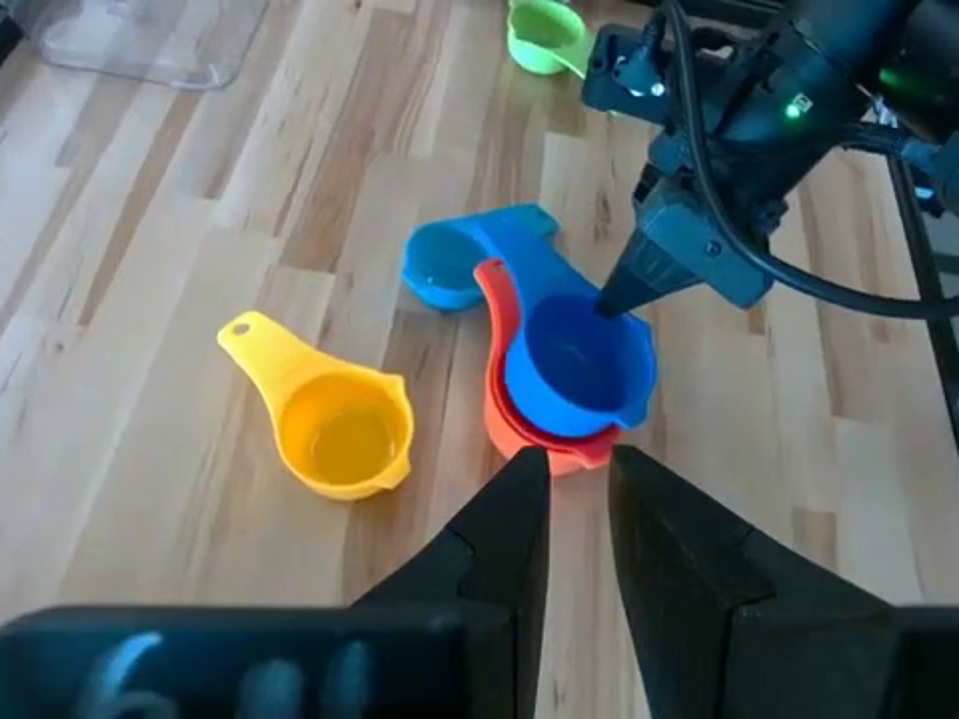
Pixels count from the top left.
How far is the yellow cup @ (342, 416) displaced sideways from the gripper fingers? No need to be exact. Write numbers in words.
Left twelve centimetres
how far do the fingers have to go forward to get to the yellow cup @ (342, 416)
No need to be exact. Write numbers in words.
Twenty-six centimetres
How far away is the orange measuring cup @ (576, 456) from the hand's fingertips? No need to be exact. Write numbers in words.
Twenty-four centimetres
